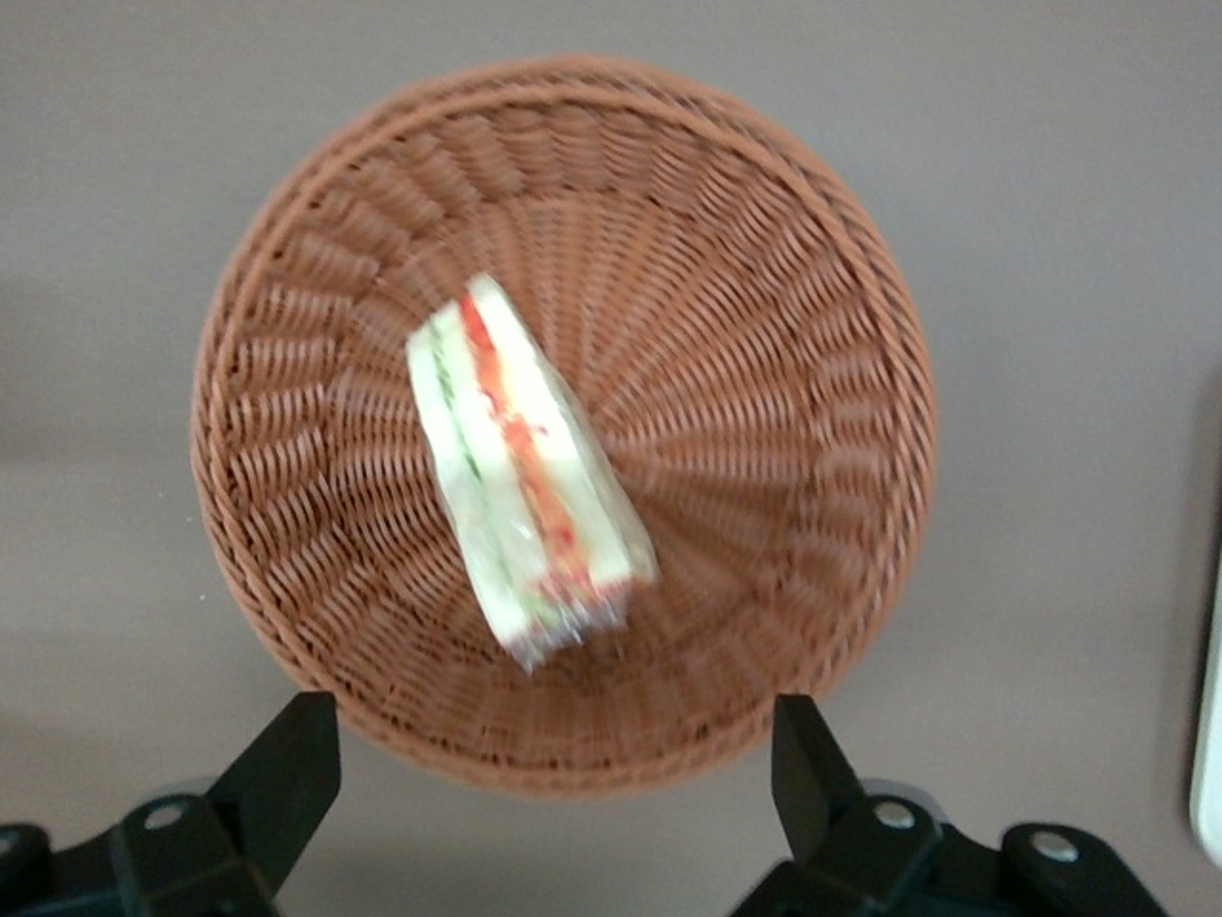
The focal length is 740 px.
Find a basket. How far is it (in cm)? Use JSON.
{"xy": [694, 268], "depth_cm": 31.8}
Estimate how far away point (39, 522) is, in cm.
34.7
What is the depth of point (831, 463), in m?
0.323
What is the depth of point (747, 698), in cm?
31.5
